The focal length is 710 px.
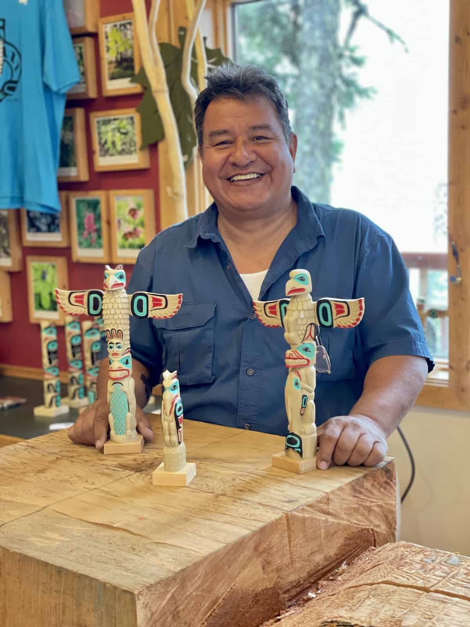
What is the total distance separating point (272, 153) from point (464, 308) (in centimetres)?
98

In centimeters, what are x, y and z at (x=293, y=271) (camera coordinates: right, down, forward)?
(10, -7, 121)

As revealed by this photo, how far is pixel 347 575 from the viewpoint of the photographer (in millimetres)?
1033

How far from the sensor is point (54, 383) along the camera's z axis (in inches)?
108

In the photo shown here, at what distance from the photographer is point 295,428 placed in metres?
1.21

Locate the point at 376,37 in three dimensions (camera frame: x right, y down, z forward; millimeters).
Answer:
(607, -1188, 3045)

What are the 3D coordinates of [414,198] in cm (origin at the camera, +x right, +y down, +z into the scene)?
(73, -47, 289)

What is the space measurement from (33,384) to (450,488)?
1866mm

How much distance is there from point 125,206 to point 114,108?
0.40m

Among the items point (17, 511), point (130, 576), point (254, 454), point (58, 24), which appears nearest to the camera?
point (130, 576)

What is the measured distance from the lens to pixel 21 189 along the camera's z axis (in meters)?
2.93

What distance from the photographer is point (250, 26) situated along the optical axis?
13.5 feet

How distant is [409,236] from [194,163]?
921mm

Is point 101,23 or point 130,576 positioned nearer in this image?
point 130,576

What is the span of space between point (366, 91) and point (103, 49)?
3.94 ft

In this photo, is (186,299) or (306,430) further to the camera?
(186,299)

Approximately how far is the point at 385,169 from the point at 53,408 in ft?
5.57

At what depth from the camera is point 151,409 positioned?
274cm

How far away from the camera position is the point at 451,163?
221 centimetres

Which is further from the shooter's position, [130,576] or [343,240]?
[343,240]

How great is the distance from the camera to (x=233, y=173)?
1.62 metres

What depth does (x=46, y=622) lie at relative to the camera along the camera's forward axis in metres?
0.90

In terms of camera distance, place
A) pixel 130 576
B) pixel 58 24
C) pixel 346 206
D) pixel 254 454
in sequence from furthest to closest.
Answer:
pixel 346 206, pixel 58 24, pixel 254 454, pixel 130 576
